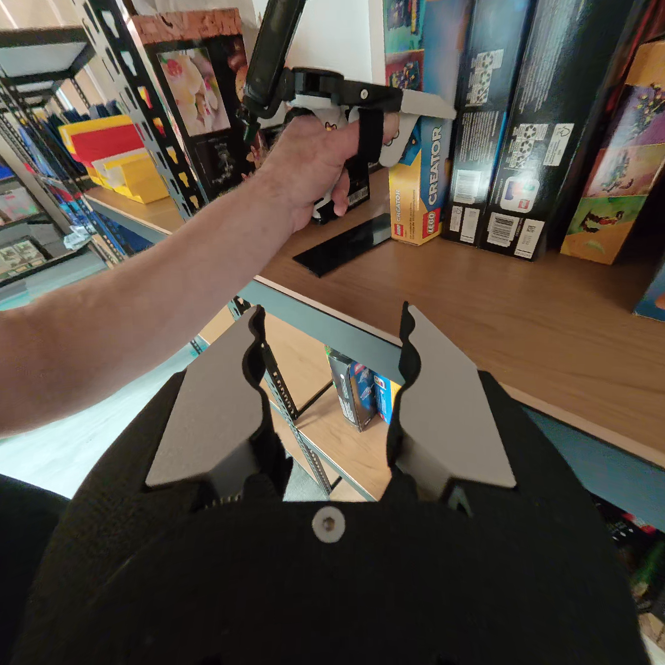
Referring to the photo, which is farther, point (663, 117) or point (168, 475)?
point (663, 117)

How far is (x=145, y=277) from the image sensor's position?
0.237 meters

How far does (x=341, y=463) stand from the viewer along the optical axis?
26.77 inches

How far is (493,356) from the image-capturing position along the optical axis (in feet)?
0.673

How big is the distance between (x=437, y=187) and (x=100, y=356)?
1.211 ft

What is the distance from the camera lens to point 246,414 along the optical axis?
75 millimetres

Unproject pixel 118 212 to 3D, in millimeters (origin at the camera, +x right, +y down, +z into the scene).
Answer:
(-634, -355, 828)

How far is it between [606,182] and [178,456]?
1.165ft

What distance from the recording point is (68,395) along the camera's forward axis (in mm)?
234

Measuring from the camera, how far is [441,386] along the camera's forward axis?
8.4 cm

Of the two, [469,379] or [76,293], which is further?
[76,293]

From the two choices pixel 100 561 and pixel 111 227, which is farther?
pixel 111 227

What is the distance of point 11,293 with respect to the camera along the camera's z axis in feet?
12.482

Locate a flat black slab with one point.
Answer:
[342,248]

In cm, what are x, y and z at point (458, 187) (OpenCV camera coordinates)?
(13.8, -15.9, 30.5)

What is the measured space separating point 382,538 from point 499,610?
0.018 m

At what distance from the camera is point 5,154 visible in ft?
12.562

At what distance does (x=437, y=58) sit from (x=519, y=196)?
0.140 meters
